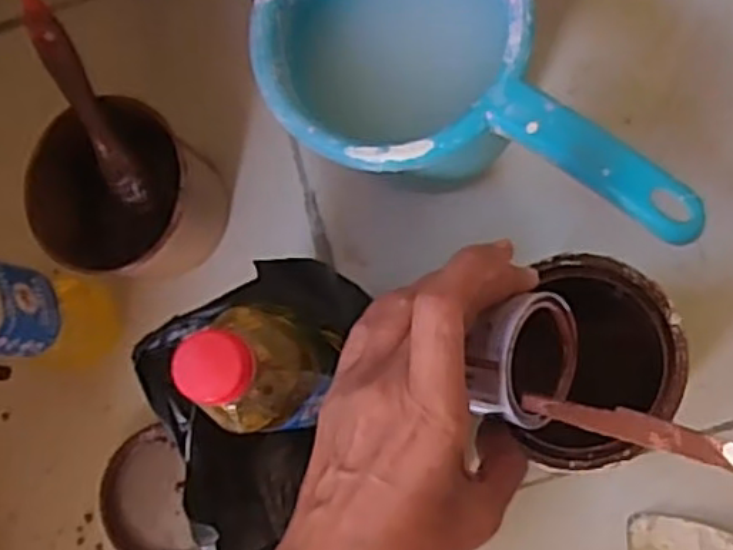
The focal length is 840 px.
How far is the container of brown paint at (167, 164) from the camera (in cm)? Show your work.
Edge pixels: (22, 188), (228, 188)
Physical span ≈ 12.7 cm
Span in the image = 228 - 22 = 206 px
Distance from the camera = focal length * physical span / span in the image = 840 * 12.7 / 206 = 51.8 cm
